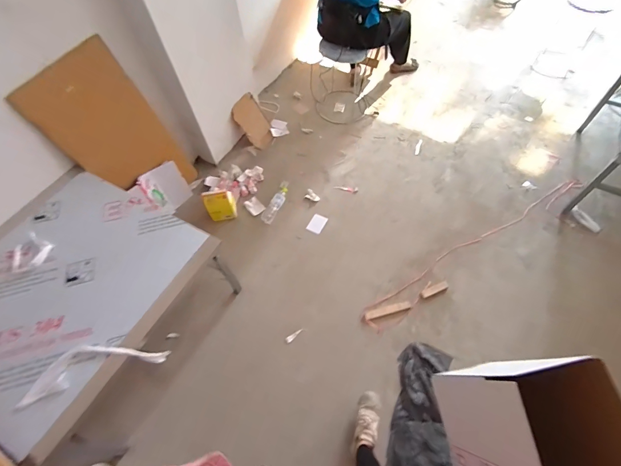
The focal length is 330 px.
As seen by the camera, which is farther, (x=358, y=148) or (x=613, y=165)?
(x=358, y=148)

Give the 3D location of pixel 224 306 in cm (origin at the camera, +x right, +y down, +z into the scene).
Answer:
(-42.5, 36.7, 164.2)

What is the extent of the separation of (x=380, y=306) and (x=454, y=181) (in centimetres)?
101.7

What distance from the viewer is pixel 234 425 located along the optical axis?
1400 millimetres

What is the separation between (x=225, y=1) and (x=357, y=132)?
107.2 cm

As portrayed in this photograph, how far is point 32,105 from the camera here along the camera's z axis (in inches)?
53.34

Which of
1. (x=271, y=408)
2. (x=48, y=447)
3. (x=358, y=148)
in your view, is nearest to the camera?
(x=48, y=447)

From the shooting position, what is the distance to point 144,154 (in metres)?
1.836

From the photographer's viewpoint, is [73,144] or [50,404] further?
[73,144]

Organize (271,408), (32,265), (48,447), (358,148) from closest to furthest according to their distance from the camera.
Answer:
(48,447), (32,265), (271,408), (358,148)

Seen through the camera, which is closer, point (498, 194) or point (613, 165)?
point (613, 165)

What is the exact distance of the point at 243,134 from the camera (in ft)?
7.097

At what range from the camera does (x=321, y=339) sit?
1538 millimetres

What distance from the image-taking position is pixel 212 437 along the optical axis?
4.501 feet

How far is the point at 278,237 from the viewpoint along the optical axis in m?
1.824

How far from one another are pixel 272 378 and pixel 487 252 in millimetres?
1246

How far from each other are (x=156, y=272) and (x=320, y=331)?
77.0 cm

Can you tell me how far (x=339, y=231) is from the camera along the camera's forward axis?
73.77 inches

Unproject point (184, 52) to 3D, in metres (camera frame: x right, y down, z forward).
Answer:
(-0.685, -0.980, 1.796)

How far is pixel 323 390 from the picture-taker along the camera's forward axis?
1.450 metres

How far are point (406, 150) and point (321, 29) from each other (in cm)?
90.9

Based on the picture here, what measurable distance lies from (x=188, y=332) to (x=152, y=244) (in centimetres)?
53.4

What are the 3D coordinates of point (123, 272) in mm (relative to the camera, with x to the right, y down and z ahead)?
(-678, 146, 1212)
